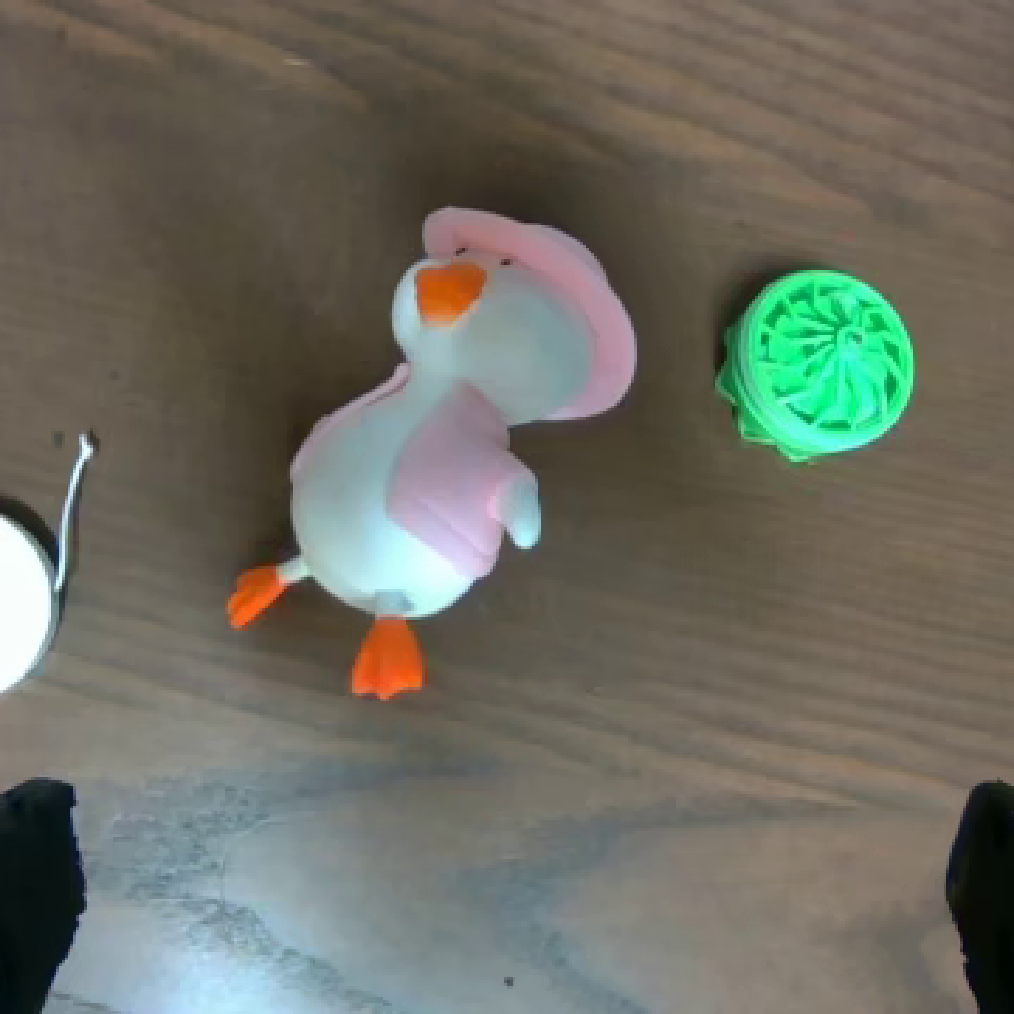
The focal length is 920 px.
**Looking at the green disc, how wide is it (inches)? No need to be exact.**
2 inches.

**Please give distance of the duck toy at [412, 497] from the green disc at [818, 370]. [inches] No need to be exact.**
5 inches.

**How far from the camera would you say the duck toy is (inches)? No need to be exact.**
8 inches.

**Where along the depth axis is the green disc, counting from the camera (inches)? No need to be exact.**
10 inches.

